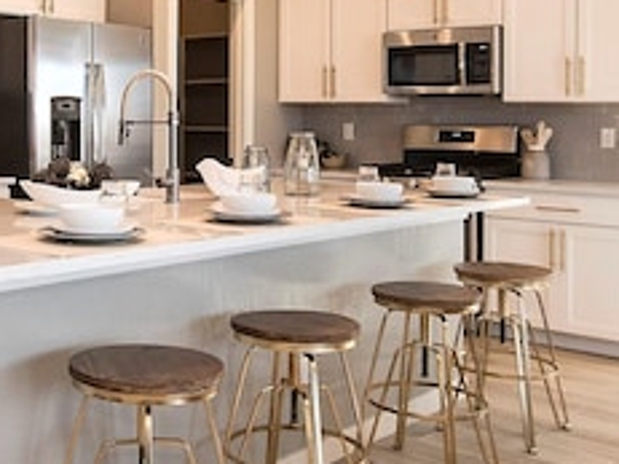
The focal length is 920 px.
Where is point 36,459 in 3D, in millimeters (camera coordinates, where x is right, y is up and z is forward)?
(-697, -574, 2354)

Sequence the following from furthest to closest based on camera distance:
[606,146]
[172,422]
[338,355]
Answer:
[606,146] > [338,355] > [172,422]

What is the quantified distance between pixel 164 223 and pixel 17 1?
2.99m

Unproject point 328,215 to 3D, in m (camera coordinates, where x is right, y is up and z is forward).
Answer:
(0.05, 0.06, 2.95)

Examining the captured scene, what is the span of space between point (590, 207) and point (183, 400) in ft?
12.0

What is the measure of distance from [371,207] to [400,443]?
0.98 meters

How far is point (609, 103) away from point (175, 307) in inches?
146

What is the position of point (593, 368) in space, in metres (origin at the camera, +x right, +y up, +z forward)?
(1.39, -0.66, 5.10)

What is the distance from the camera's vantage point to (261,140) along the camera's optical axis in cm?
639

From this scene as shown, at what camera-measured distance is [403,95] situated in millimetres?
6059

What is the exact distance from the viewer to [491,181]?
584cm

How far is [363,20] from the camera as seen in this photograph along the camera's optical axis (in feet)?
20.2

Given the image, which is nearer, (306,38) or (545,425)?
(545,425)

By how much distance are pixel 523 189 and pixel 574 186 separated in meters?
0.26

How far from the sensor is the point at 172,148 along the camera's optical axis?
309 cm

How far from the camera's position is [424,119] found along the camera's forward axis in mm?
6387

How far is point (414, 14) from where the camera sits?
5.98 metres

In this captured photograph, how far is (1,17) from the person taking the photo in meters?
4.95

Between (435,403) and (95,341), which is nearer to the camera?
(95,341)

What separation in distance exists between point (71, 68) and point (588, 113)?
3104mm

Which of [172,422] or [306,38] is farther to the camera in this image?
[306,38]

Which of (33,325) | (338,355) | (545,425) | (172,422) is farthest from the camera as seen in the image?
(545,425)

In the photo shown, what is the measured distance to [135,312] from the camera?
2.65 meters
